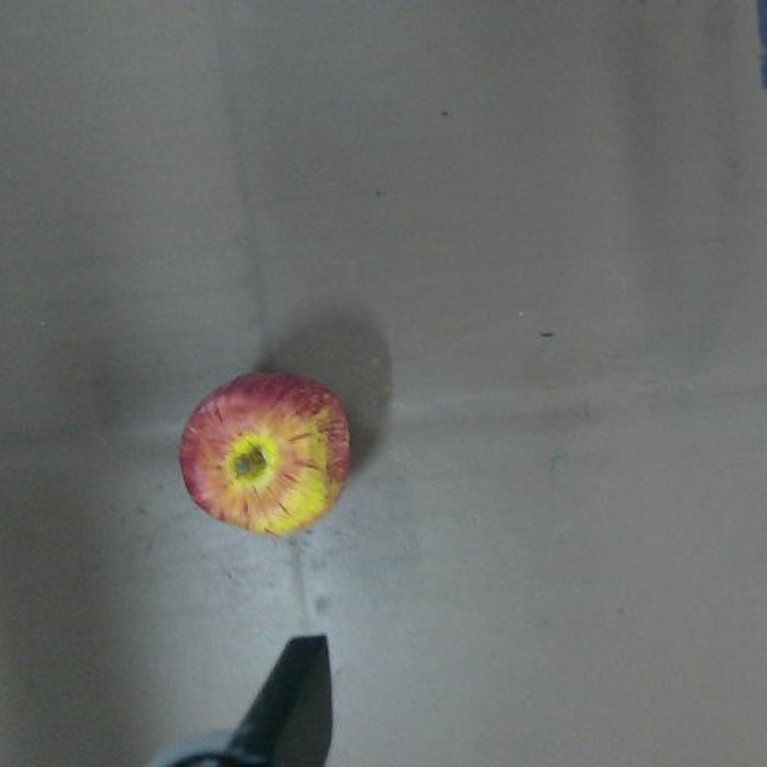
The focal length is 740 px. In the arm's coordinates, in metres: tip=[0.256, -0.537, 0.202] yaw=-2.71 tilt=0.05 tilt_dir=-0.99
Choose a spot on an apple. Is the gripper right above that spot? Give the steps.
Apple: at (264, 456)
Where the gripper would land: (528, 481)
Gap right in the image: about -0.110 m
Gap up in the image: about 0.023 m
Image right, in the arm's axes = (cos(yaw), sin(yaw)) = (cos(-2.71), sin(-2.71)) = (-0.908, -0.418)
Image up, in the arm's axes = (-sin(yaw), cos(yaw)) = (0.418, -0.908)
Move = gap right * image right + gap up * image up = -0.110 * (-0.908, -0.418) + 0.023 * (0.418, -0.908) = (0.109, 0.025) m
Target = tip + move = (0.256, -0.537) + (0.109, 0.025) = (0.365, -0.512) m
Length of the move = sqrt(0.109^2 + 0.025^2) = 0.112 m
Lined up (within 0.02 m)? 0.112 >= 0.02, so no
